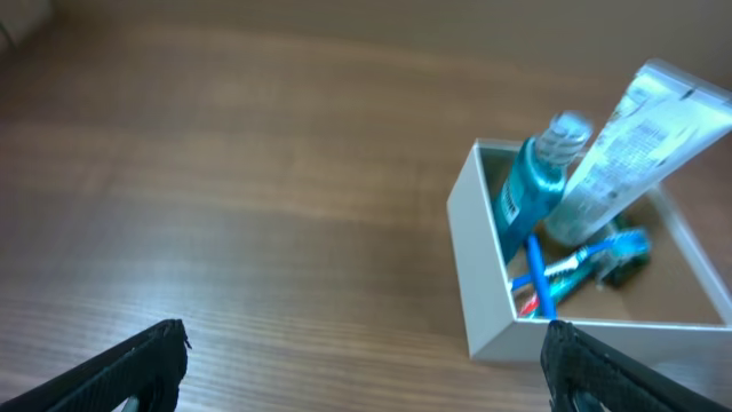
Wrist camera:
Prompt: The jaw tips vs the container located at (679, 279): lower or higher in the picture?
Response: lower

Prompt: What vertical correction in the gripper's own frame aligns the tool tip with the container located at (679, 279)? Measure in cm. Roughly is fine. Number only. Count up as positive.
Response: -13

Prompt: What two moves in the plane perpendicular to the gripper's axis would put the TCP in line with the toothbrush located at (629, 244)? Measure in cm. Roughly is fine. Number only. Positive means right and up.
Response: 25, -12

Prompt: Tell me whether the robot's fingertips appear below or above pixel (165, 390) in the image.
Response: above

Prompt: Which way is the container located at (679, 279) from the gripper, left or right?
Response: right

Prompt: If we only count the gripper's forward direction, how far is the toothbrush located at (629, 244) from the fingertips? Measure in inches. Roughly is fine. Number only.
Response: 9

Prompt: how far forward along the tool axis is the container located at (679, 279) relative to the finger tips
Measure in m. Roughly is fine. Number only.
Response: 0.20

